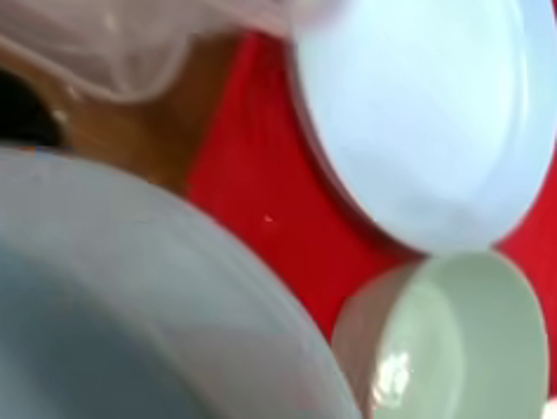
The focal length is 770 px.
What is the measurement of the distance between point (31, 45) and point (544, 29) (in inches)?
10.50

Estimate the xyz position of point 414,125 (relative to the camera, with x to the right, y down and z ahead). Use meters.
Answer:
(0.065, -0.039, 0.360)

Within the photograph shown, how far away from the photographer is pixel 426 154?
0.36 meters

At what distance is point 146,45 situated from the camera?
0.918 ft

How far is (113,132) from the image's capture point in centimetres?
27.8

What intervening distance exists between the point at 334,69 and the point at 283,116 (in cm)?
3.3

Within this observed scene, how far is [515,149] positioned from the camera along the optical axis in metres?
0.40

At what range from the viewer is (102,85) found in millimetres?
272

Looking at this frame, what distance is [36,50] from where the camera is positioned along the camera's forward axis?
0.847ft

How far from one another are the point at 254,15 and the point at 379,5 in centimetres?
17.7

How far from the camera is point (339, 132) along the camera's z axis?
1.087 ft

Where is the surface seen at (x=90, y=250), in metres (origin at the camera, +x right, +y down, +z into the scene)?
(-0.019, 0.004, 0.081)

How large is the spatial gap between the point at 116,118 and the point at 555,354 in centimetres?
29.5

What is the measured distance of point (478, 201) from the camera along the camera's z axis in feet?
1.25

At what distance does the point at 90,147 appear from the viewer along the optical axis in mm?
273

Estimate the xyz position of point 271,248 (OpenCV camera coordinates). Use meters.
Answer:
(-0.002, 0.016, 0.314)

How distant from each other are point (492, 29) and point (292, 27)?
0.24 meters
